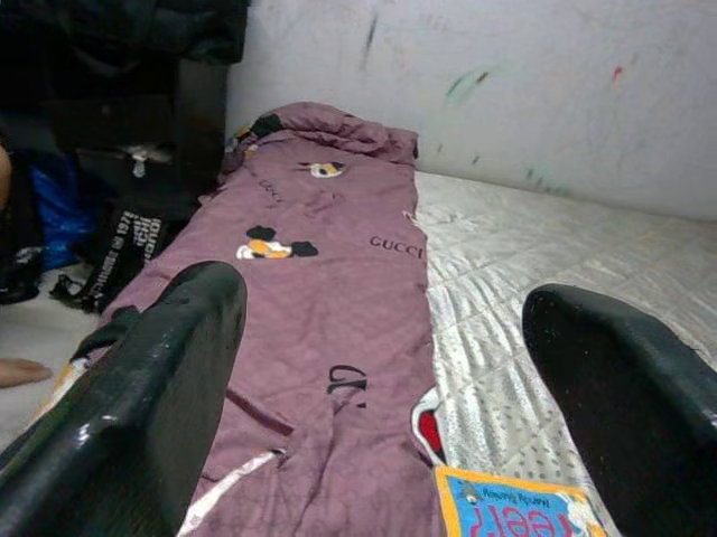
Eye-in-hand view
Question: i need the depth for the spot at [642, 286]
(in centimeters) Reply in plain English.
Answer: The spot at [642, 286] sits 91.8 cm from the camera.

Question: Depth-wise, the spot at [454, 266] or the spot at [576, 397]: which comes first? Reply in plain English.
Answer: From the camera's viewpoint, the closer of the spot at [454, 266] and the spot at [576, 397] is the spot at [576, 397].

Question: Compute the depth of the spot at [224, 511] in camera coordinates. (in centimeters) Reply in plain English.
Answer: The distance from the camera to the spot at [224, 511] is 29.4 cm.

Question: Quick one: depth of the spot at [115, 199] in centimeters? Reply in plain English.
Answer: The spot at [115, 199] is at a depth of 106.8 cm.

